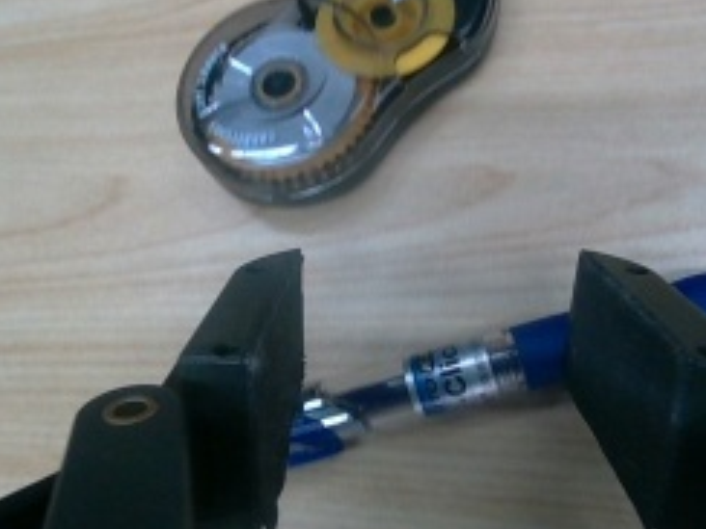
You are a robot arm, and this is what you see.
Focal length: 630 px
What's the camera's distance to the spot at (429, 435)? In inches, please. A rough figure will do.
5

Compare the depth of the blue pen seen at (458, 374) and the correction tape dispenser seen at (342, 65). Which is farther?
correction tape dispenser

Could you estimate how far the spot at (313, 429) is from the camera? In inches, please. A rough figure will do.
5

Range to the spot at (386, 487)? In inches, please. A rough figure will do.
5

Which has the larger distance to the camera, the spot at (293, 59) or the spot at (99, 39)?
spot at (99, 39)

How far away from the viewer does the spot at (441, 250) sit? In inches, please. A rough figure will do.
5

